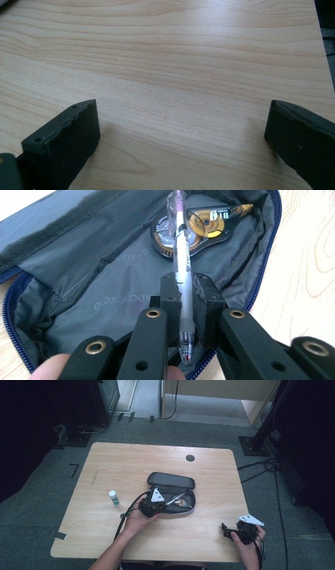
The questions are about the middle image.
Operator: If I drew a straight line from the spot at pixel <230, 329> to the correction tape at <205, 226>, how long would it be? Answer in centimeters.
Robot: 11.0 centimeters
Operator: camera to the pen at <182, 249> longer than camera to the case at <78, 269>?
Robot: No
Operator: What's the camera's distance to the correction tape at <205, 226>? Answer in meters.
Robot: 0.150 meters
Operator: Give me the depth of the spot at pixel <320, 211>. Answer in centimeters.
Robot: 18.9 centimeters
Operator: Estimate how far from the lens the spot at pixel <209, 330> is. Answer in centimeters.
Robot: 7.7 centimeters
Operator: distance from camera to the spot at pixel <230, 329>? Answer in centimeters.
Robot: 6.4 centimeters
